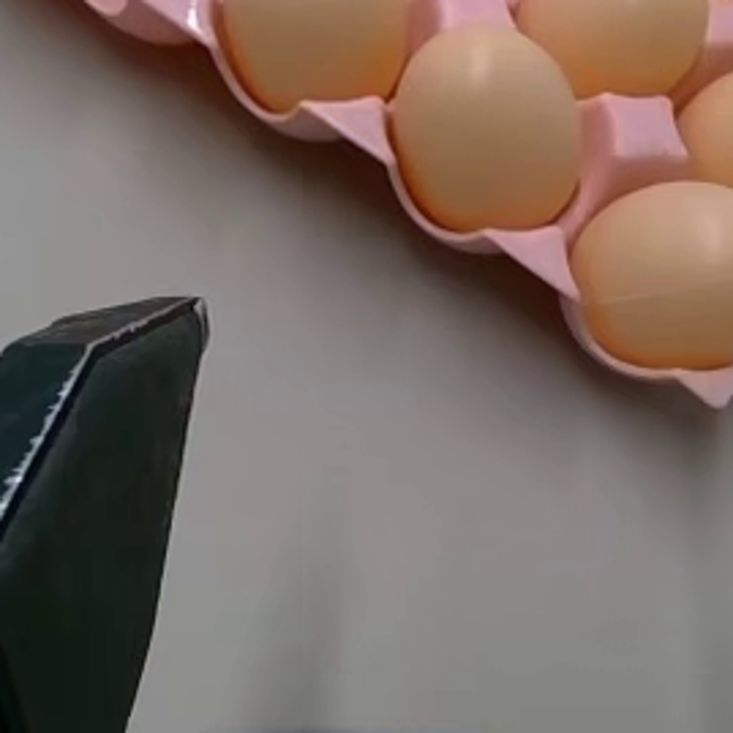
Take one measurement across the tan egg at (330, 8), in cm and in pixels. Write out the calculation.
Physical size: about 3.8 cm
Edge pixels: (222, 8), (404, 8)
Size in the image = 404 - 222 = 182 px
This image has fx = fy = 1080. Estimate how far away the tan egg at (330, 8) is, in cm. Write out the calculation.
Depth = focal length * physical size / size in the image = 1080 * 3.8 / 182 = 22.5 cm
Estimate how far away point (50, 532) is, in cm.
6.4
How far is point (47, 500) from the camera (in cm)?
6.4
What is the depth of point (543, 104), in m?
0.217
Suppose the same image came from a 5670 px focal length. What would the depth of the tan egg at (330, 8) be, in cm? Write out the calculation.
Depth = focal length * physical size / size in the image = 5670 * 3.8 / 182 = 118.4 cm
